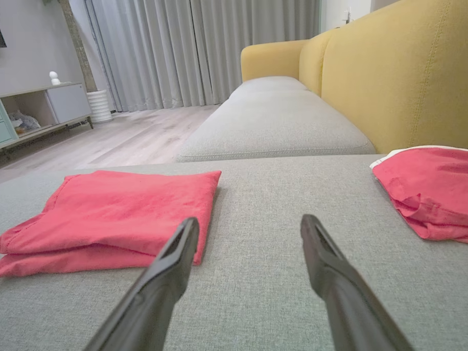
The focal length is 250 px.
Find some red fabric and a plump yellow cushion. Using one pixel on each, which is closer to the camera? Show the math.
Red fabric: at (103, 226), depth ≈ 25.4 cm
Plump yellow cushion: at (444, 67), depth ≈ 48.1 cm
Compare the depths: 25.4 < 48.1
Closer to the camera: red fabric
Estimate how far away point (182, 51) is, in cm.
340.5
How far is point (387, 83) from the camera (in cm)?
63.0
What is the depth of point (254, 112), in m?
0.925
